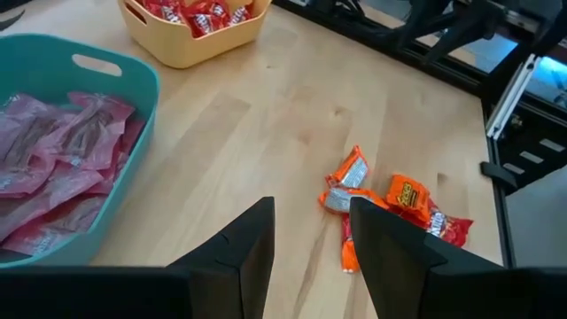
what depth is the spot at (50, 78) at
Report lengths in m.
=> It's about 0.292 meters away.
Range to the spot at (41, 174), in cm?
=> 24.5 centimeters or so.
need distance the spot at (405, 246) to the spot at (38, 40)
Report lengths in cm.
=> That's roughly 35.6 centimeters.
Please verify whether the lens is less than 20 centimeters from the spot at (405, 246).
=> Yes
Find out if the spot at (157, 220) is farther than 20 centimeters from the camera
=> Yes
